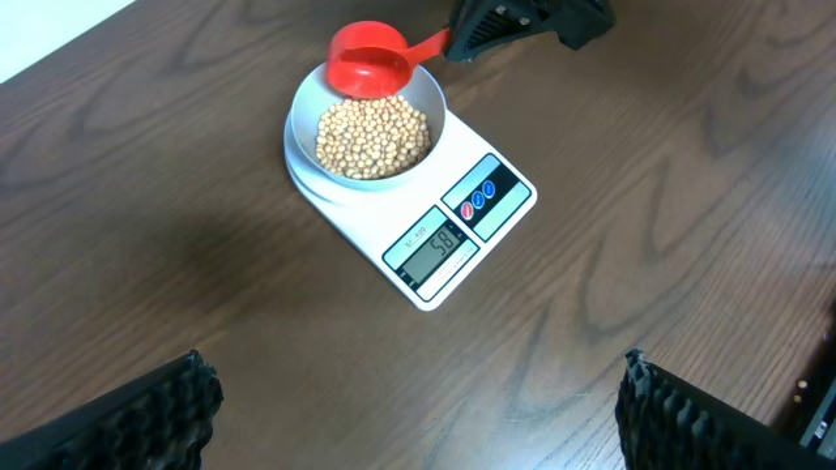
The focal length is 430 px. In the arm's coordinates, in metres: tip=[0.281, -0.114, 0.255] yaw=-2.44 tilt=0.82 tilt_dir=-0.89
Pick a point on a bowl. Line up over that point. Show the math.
Bowl: at (315, 97)
Going straight down, the gripper lands at: (411, 392)
Offset right in the picture ≈ -0.084 m
Offset up in the picture ≈ 0.227 m
Picture right, in the arm's axes = (cos(yaw), sin(yaw)) = (cos(-2.44), sin(-2.44)) = (-0.764, -0.645)
Picture up, in the arm's axes = (-sin(yaw), cos(yaw)) = (0.645, -0.764)
Move = offset right × picture right + offset up × picture up = -0.084 × (-0.764, -0.645) + 0.227 × (0.645, -0.764) = (0.211, -0.119) m
Target = tip + move = (0.281, -0.114) + (0.211, -0.119) = (0.492, -0.233) m
Distance to move = √(0.211² + (-0.119)²) = 0.242 m
Already lined up (within 0.02 m)? 0.242 ≥ 0.02, so no
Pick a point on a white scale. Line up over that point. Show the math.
White scale: at (427, 226)
Going straight down, the gripper lands at: (411, 392)
Offset right in the picture ≈ 0.011 m
Offset up in the picture ≈ 0.134 m
Picture right, in the arm's axes = (cos(yaw), sin(yaw)) = (cos(-2.44), sin(-2.44)) = (-0.764, -0.645)
Picture up, in the arm's axes = (-sin(yaw), cos(yaw)) = (0.645, -0.764)
Move = offset right × picture right + offset up × picture up = 0.011 × (-0.764, -0.645) + 0.134 × (0.645, -0.764) = (0.078, -0.109) m
Target = tip + move = (0.281, -0.114) + (0.078, -0.109) = (0.359, -0.223) m
Distance to move = √(0.078² + (-0.109)²) = 0.134 m
Already lined up (within 0.02 m)? 0.134 ≥ 0.02, so no
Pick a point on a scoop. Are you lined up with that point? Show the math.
Scoop: at (372, 60)
Going straight down, the gripper lands at: (411, 392)
Offset right in the picture ≈ -0.035 m
Offset up in the picture ≈ 0.239 m
Picture right, in the arm's axes = (cos(yaw), sin(yaw)) = (cos(-2.44), sin(-2.44)) = (-0.764, -0.645)
Picture up, in the arm's axes = (-sin(yaw), cos(yaw)) = (0.645, -0.764)
Move = offset right × picture right + offset up × picture up = -0.035 × (-0.764, -0.645) + 0.239 × (0.645, -0.764) = (0.181, -0.160) m
Target = tip + move = (0.281, -0.114) + (0.181, -0.160) = (0.462, -0.274) m
Distance to move = √(0.181² + (-0.160)²) = 0.242 m
Lined up (within 0.02 m)? 0.242 ≥ 0.02, so no
